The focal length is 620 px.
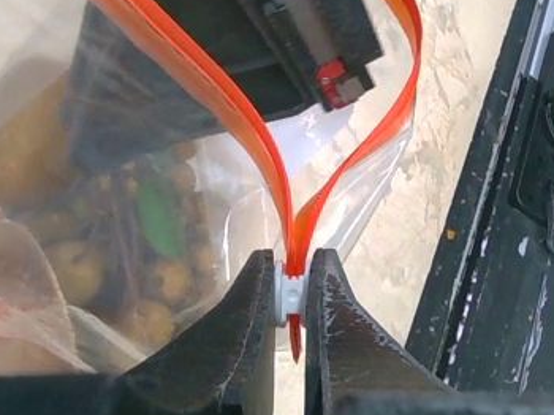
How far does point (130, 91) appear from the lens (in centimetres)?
17.8

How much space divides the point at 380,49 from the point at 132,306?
158 millimetres

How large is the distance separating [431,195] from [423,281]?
0.065m

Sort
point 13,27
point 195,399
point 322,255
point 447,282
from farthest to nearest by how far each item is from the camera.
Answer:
point 447,282, point 13,27, point 322,255, point 195,399

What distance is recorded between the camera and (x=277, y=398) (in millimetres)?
367

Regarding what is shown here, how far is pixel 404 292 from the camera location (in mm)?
423

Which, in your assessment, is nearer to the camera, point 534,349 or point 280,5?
point 280,5

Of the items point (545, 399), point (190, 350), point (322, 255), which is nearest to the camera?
point (545, 399)

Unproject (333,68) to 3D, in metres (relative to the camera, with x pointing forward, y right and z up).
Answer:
(0.160, 0.015, 0.036)

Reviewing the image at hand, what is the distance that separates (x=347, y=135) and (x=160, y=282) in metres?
0.200

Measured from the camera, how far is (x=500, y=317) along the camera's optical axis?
447 mm

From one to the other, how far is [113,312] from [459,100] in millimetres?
338

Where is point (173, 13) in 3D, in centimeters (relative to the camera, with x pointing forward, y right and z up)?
(15.3, -2.6, 4.8)

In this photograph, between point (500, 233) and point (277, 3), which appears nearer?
point (277, 3)

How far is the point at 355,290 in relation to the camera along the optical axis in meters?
0.406

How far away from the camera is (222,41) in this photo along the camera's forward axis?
160mm

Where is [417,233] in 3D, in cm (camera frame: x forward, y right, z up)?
(43.8, 10.1, -1.9)

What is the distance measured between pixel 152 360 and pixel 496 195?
43.3 centimetres

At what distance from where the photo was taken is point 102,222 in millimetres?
260

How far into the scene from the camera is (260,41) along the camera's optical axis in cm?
15.9

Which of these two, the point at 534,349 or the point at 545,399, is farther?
the point at 534,349

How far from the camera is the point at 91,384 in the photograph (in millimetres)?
41

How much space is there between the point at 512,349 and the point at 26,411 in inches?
18.02
